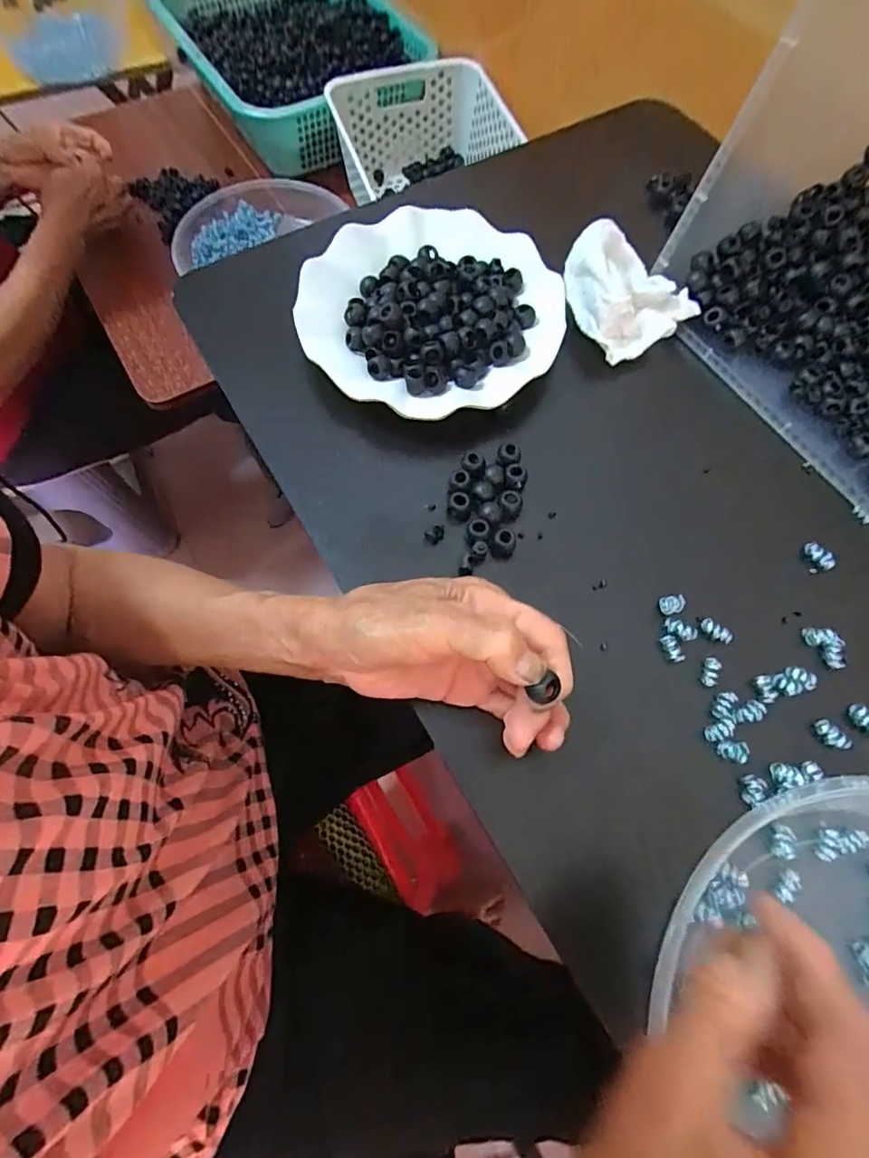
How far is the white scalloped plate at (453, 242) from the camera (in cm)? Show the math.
Edges: (292, 313), (565, 313)
Actual span ≈ 18.9 cm
Span in the image = 565 - 292 = 273 px
Focal length ≈ 540 px
Depth = focal length * actual span / span in the image = 540 * 18.9 / 273 = 37.4 cm
